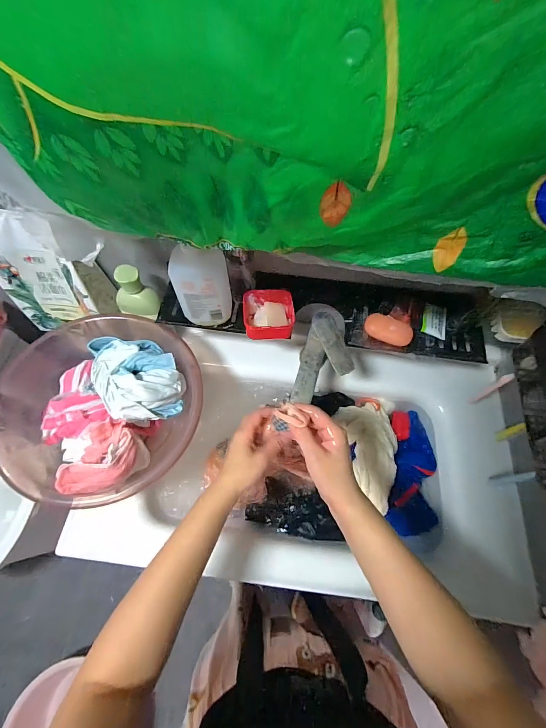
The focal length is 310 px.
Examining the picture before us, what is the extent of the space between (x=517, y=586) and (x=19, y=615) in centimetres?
164.0

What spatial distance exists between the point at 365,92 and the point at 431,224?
0.13 metres

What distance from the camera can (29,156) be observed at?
22.1cm

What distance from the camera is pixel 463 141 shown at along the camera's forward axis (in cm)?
19.5

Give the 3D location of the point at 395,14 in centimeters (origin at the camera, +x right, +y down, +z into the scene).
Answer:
(5.6, -16.0, 14.3)

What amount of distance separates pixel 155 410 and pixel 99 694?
369mm

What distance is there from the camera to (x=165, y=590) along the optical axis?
33.6cm

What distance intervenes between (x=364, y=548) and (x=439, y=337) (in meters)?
0.39

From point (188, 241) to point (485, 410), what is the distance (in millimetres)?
652

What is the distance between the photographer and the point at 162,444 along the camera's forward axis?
23.93 inches

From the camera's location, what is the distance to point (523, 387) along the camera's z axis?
0.45m

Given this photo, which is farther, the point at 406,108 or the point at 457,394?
the point at 457,394

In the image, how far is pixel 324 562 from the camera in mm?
552

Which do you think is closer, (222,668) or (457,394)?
(222,668)

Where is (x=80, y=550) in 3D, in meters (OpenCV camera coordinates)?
(-0.342, 0.332, 0.553)

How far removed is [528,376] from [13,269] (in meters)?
0.87

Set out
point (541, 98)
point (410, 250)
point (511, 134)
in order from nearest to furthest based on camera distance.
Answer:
1. point (541, 98)
2. point (511, 134)
3. point (410, 250)

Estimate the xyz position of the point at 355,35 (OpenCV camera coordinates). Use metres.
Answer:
(0.040, -0.158, 0.150)

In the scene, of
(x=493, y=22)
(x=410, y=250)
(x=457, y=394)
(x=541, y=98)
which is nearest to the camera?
(x=493, y=22)

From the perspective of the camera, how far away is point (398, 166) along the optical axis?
0.21 m

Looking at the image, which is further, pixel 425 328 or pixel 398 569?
pixel 425 328

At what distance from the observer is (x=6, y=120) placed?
19.7cm

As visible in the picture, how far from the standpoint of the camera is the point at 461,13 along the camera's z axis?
0.14 meters
